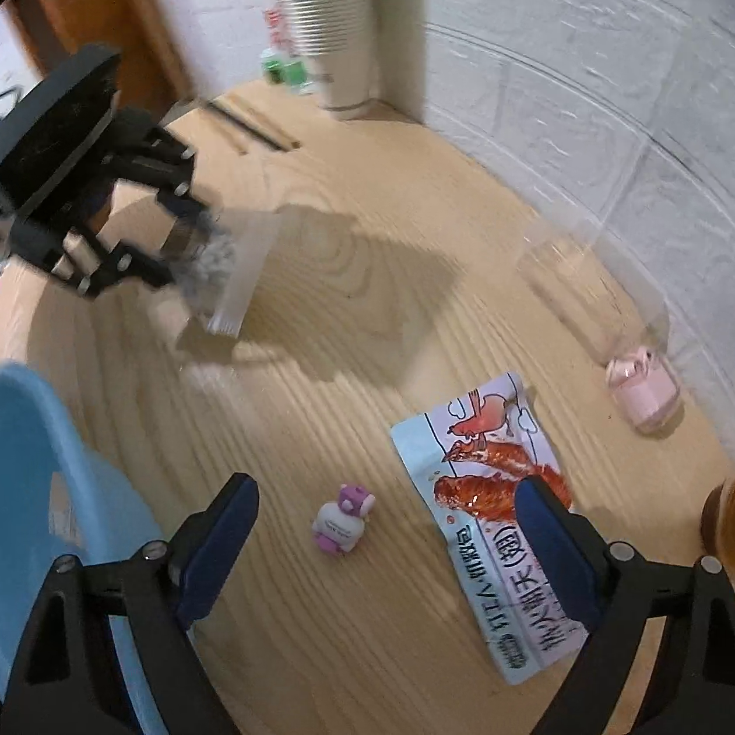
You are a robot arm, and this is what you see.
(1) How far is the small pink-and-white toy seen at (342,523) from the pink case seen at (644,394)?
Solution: 15.9 centimeters
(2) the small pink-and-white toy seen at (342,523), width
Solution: 2.1 centimeters
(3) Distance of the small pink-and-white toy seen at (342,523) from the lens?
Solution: 14.3 centimeters
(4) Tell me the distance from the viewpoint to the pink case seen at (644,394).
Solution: 14.4 centimeters
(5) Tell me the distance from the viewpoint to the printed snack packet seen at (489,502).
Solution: 14.0 centimeters
